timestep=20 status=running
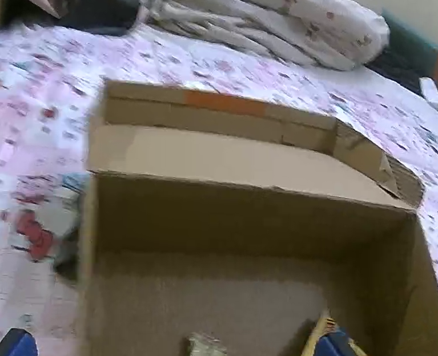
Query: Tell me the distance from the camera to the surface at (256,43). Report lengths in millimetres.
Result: 910 millimetres
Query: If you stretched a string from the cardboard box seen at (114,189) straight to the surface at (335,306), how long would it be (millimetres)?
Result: 240 millimetres
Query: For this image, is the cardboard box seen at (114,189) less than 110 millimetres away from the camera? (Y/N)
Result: N
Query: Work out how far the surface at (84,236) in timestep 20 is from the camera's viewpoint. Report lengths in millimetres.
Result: 180 millimetres
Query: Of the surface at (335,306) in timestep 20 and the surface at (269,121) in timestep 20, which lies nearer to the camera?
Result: The surface at (335,306) in timestep 20
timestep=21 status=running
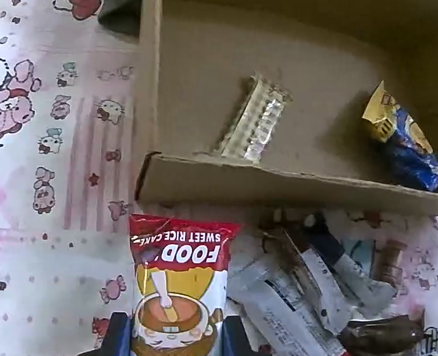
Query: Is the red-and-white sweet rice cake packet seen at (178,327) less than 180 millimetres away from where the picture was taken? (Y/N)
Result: Y
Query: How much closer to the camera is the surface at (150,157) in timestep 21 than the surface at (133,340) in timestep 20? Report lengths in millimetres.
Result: 115 millimetres
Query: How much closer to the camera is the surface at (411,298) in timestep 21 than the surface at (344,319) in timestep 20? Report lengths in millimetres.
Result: 72 millimetres
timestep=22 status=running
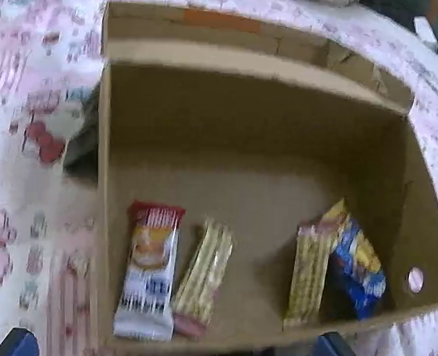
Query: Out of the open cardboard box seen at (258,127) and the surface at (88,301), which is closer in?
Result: The surface at (88,301)
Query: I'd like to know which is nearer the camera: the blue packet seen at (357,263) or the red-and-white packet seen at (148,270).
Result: The red-and-white packet
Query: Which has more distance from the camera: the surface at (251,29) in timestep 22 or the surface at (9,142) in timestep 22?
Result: The surface at (251,29) in timestep 22
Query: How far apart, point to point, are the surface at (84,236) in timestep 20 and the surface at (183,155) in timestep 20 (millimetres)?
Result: 112 millimetres
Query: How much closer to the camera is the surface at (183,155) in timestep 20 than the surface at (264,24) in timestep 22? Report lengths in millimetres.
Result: 144 millimetres
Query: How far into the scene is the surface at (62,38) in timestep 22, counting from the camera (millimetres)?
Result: 446 millimetres
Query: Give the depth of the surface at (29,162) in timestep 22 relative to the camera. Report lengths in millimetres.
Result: 305 millimetres
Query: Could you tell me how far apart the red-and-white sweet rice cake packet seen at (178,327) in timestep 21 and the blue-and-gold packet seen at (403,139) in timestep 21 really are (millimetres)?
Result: 229 millimetres
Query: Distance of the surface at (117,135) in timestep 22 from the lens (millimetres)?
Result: 292 millimetres
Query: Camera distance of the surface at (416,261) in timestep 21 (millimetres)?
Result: 263 millimetres
